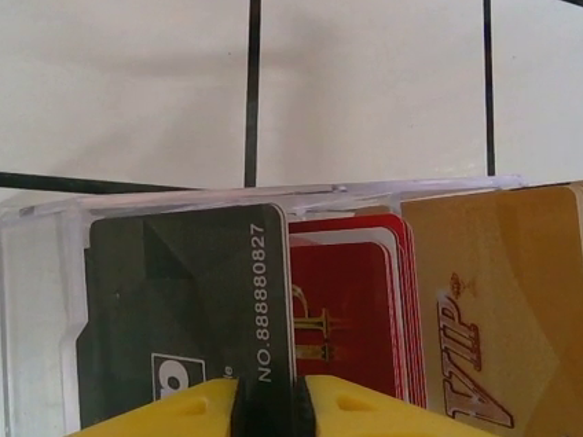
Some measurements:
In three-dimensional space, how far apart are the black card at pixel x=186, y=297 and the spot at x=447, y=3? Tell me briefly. 0.16 m or so.
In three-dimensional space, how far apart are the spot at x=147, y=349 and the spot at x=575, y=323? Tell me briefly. 0.09 m or so.
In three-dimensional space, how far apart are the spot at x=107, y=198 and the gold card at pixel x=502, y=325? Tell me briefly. 0.10 m or so.
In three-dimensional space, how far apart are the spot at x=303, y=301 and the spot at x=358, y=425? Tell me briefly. 0.05 m or so.
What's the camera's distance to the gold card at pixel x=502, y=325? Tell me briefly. About 0.13 m.
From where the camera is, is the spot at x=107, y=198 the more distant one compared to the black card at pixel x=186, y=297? yes
